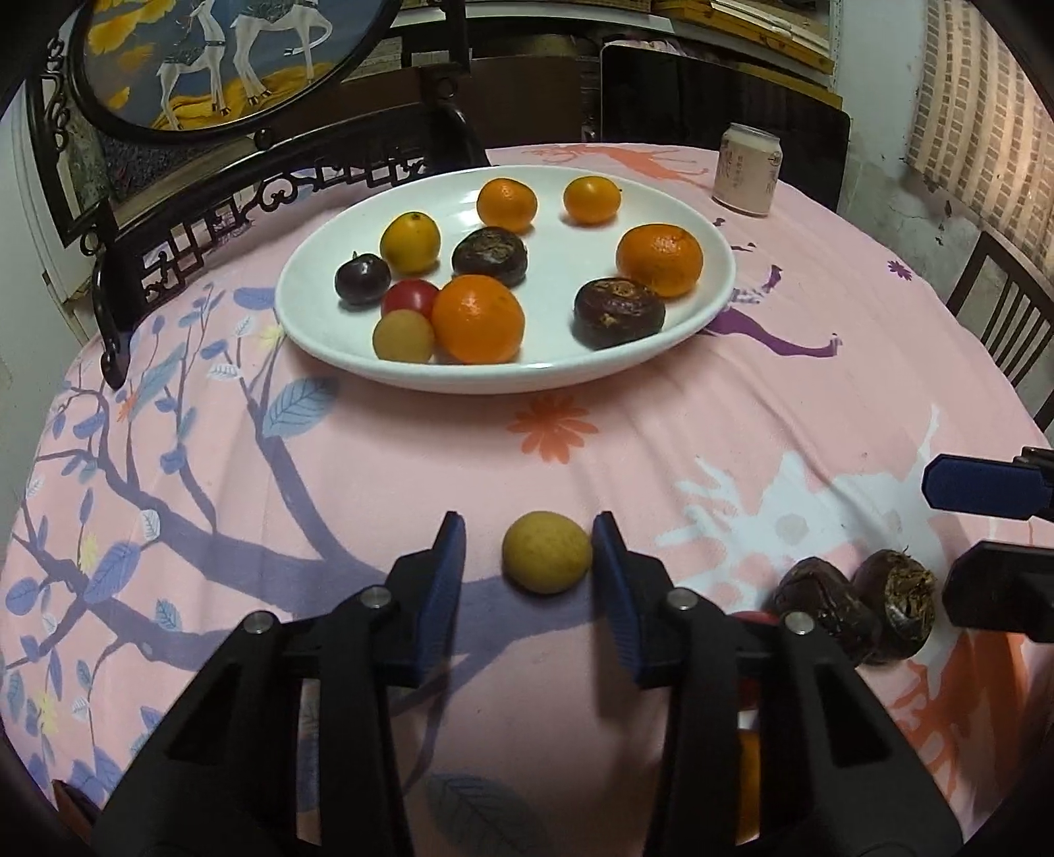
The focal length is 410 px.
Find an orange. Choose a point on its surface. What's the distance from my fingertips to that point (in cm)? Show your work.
Where the fingertips would meet: at (526, 523), depth ≈ 13.1 cm
Orange: at (477, 320), depth ≈ 14.5 cm
Forward = object depth - fingertip depth = 14.5 - 13.1 = 1.4 cm
Right of the fingertips ≈ -1.8 cm
Down from the fingertips ≈ -7.0 cm
Total distance = √(forward² + right² + down²) = √(1.4² + (-1.8)² + (-7.0)²) = 7.4 cm
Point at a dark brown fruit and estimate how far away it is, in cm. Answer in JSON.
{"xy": [616, 310], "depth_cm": 15.9}
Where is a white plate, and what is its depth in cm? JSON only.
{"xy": [565, 257], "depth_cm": 23.5}
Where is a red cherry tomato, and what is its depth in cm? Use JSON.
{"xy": [415, 296], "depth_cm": 16.0}
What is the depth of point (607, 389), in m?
0.168
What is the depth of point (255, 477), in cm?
13.8
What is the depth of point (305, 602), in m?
0.108
